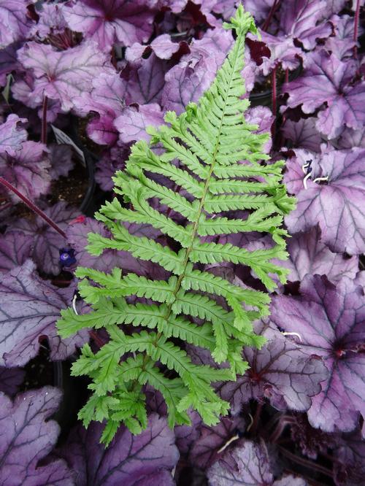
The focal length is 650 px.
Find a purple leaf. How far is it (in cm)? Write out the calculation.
Location: (277, 374)
Endpoints: (221, 386), (325, 367)
Span in pixels = √((325 − 221)² + (386 − 367)²) = 106 px
True span ≈ 9.2 cm
Depth = focal length × true span / span in pixels = 650 × 9.2 / 106 = 56.4 cm
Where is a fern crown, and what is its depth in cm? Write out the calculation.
Location: (189, 287)
Endpoints: (134, 433), (251, 17)
Span in pixels = √((251 − 134)² + (433 − 17)²) = 432 px
True span ≈ 35.3 cm
Depth = focal length × true span / span in pixels = 650 × 35.3 / 432 = 53.1 cm
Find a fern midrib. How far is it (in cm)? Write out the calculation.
Location: (201, 208)
Endpoints: (144, 365), (238, 50)
Span in pixels = √((238 − 144)² + (365 − 50)²) = 329 px
True span ≈ 27.1 cm
Depth = focal length × true span / span in pixels = 650 × 27.1 / 329 = 53.5 cm
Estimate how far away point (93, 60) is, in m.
0.741
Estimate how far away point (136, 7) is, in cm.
79.0
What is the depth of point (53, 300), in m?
0.612
